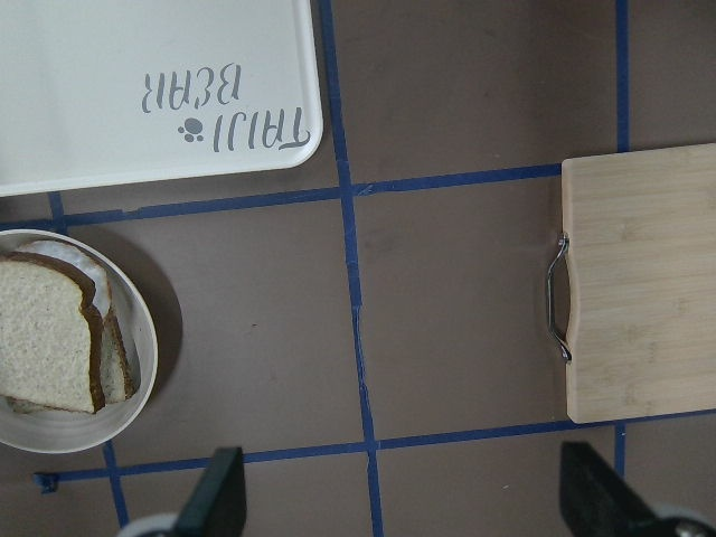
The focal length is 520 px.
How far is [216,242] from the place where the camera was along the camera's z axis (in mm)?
443

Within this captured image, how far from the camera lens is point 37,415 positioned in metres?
0.467

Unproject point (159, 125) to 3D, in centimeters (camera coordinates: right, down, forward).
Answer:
(-16.7, -11.3, 42.0)

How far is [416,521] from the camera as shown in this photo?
1.650 feet

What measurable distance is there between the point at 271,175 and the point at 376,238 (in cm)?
10.4

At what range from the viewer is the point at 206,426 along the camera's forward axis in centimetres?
47.8

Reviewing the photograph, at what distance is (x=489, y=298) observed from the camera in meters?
0.459

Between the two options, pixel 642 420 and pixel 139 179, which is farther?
pixel 642 420

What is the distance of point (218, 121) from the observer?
1.380ft

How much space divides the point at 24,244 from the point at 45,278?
5.4 centimetres

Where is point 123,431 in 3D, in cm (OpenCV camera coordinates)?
(-22.4, 15.4, 47.8)

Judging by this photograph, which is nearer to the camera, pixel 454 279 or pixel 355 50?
pixel 355 50

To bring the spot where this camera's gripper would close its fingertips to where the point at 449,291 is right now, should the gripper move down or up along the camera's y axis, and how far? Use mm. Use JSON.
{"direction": "up", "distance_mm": 37}

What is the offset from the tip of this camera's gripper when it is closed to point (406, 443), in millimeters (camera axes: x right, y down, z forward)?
(28, 108, 326)

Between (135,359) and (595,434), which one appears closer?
(135,359)

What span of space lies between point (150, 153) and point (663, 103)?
0.427 m

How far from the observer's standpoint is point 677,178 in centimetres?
42.8

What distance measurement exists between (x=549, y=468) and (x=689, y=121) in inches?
13.19

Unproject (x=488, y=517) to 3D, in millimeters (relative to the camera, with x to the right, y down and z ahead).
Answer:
(121, 247, 504)

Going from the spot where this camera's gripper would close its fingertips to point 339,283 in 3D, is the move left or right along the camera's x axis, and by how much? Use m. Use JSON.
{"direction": "left", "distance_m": 0.033}

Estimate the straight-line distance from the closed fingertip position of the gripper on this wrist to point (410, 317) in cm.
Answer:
30.3

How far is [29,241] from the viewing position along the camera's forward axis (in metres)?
0.424

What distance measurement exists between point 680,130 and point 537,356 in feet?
0.746

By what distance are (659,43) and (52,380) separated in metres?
0.571

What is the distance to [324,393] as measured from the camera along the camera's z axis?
1.554 feet
